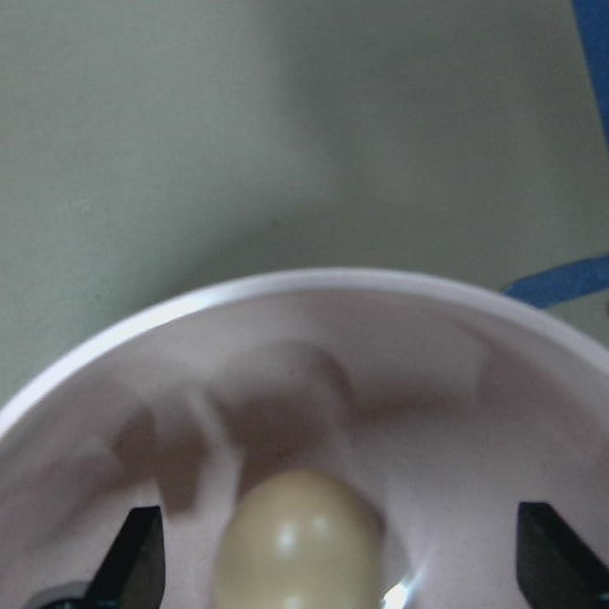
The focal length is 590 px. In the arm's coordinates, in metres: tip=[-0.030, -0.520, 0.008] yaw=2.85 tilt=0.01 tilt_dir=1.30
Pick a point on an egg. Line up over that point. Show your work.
Egg: pixel (298, 545)
Where the gripper would land: (334, 521)
Error right in the picture ≈ -0.010 m
Error up in the picture ≈ 0.002 m
Picture right, in the arm's axes = (cos(yaw), sin(yaw)) = (cos(2.85), sin(2.85)) = (-0.958, 0.287)
Picture up, in the arm's axes = (-sin(yaw), cos(yaw)) = (-0.287, -0.958)
Move = error right × picture right + error up × picture up = -0.010 × (-0.958, 0.287) + 0.002 × (-0.287, -0.958) = (0.009, -0.005) m
New position = tip + move = (-0.030, -0.520) + (0.009, -0.005) = (-0.021, -0.525) m
Length of the move = √(0.009² + (-0.005)²) = 0.010 m
Lined up before moving (within 0.02 m)? 0.010 < 0.02, so yes
